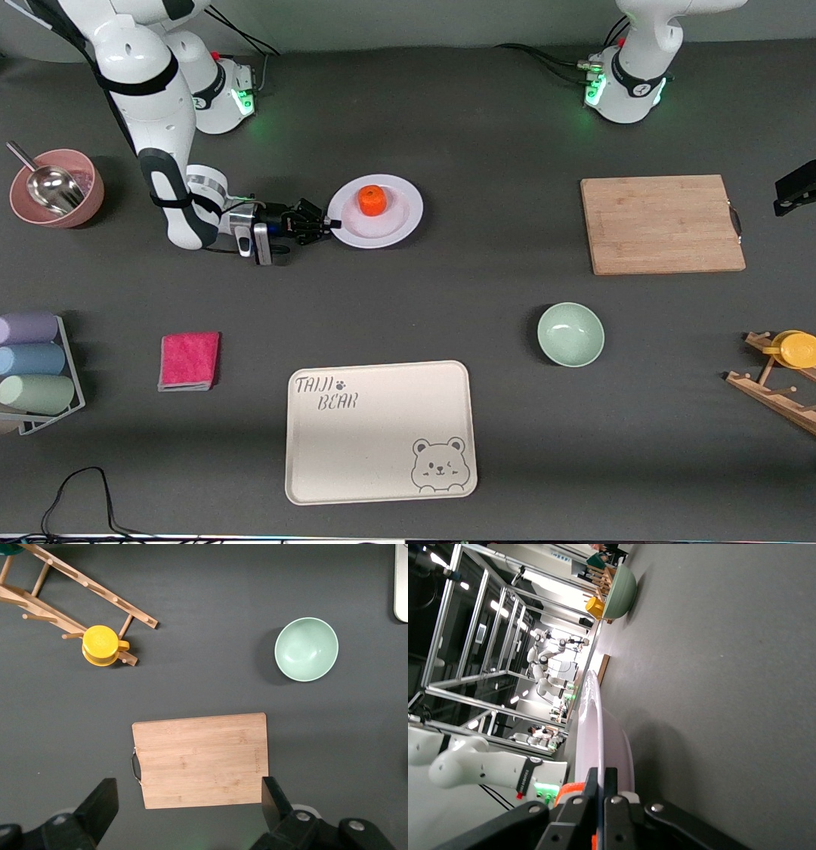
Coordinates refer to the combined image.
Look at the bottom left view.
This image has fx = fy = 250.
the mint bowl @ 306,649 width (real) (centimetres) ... 13.5
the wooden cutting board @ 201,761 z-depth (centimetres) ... 62.6
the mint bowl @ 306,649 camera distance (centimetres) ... 56.6
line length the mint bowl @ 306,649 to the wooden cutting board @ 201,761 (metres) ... 0.370
